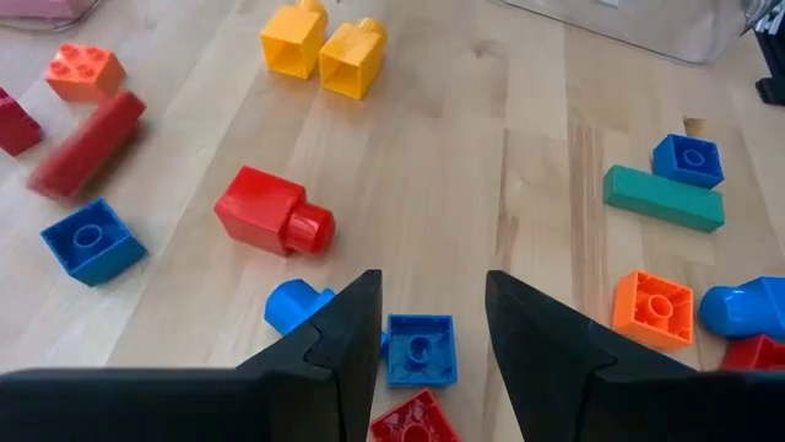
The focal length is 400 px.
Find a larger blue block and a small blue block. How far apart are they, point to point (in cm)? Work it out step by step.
Larger blue block: at (742, 311), depth ~ 21.1 cm
Small blue block: at (421, 354), depth ~ 19.1 cm
Difference across the image ~ 17.5 cm
Depth difference = 21.1 - 19.1 = 2.0 cm
Total distance = sqrt(difference across the image**2 + depth difference**2) = sqrt(17.5**2 + 2.0**2) = 17.6 cm
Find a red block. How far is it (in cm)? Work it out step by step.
Position in the image: (64, 172)
Edge pixels: (43, 193), (137, 98)
Size in the image = sqrt((137 - 43)**2 + (193 - 98)**2) = 134 px
Real size ~ 7.7 cm
Distance from the camera = focal length * real size / size in the image = 400 * 7.7 / 134 = 23.0 cm
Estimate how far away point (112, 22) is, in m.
0.31
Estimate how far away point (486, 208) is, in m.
0.26
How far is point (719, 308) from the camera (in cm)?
21.9
